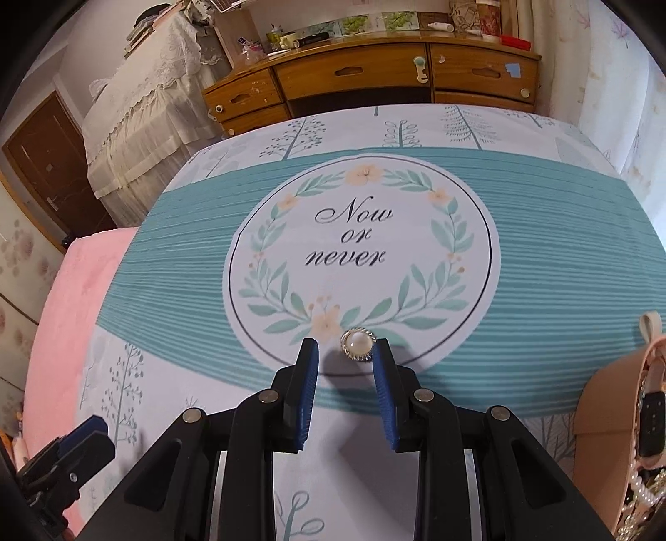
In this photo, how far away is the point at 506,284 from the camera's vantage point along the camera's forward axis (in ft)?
0.430

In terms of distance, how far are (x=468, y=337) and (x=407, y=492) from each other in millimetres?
87

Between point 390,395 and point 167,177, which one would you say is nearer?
point 390,395

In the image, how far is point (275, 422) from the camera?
0.070 meters

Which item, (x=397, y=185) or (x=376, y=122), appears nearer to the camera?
(x=397, y=185)

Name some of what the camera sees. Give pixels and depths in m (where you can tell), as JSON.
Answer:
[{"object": "peach jewelry box", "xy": [603, 399]}, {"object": "wooden dresser", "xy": [374, 79], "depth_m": 0.594}]

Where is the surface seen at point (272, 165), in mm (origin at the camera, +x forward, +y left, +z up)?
(258, 81, 137)

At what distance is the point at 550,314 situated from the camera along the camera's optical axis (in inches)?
4.49

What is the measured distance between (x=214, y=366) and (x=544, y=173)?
1.053ft

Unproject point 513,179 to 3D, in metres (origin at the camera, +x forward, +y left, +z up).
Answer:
(0.172, -0.148, 0.093)

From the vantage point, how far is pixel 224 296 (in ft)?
0.576

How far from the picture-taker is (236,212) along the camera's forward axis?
8.91 inches

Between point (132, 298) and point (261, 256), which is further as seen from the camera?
point (132, 298)

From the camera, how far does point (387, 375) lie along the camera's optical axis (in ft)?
0.301

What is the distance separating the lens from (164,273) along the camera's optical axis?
212mm

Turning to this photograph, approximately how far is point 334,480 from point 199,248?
0.220 m

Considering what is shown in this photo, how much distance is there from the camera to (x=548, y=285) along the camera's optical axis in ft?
0.402

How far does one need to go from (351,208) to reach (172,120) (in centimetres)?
108.7
